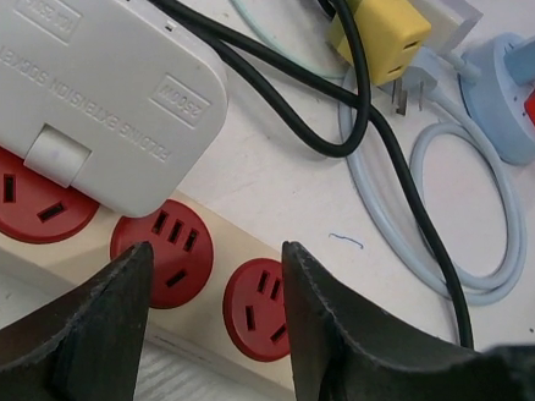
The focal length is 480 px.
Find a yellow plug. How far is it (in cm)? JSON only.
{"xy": [395, 31], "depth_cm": 24.0}
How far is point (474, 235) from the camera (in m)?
0.311
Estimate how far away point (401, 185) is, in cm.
26.2
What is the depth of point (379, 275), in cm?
25.1
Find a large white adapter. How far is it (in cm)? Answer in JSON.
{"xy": [77, 76], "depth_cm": 12.0}
